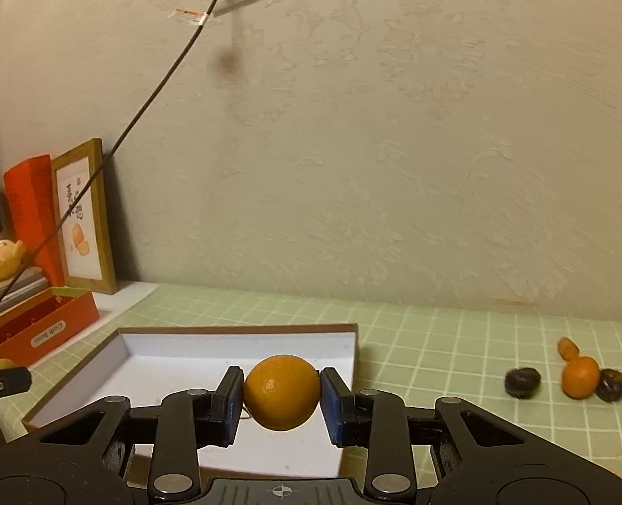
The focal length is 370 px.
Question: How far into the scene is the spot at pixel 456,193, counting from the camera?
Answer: 45.3 cm

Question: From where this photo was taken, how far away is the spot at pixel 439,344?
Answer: 40.4 cm

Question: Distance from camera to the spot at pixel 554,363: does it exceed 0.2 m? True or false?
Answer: true

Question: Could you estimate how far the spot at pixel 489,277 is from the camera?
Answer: 46.4 cm

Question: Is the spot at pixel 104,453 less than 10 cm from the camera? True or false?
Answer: true

